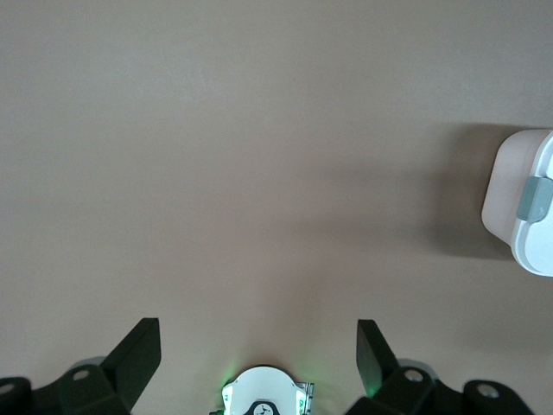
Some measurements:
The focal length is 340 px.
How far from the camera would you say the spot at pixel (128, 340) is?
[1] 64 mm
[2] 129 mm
[2] 129 mm
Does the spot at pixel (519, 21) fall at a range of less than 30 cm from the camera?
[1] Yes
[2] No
[2] No
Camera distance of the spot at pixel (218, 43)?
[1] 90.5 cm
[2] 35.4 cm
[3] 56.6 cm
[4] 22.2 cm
[3] 56.6 cm
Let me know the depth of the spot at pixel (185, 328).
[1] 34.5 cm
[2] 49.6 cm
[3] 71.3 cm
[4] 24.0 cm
[3] 71.3 cm
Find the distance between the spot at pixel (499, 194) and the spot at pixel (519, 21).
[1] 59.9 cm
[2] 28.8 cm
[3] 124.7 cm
[2] 28.8 cm
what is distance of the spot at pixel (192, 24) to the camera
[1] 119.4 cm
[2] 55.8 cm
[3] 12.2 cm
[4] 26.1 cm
[2] 55.8 cm
